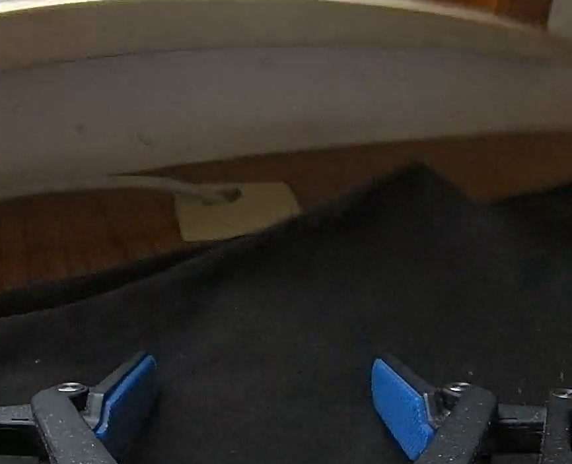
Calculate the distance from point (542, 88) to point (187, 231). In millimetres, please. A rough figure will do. 421 mm
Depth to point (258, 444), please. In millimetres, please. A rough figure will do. 133 mm
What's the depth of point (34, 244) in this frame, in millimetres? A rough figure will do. 225 mm
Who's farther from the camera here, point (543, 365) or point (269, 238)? Point (269, 238)
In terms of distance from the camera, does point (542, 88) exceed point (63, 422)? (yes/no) Yes
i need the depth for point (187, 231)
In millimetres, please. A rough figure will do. 252 mm
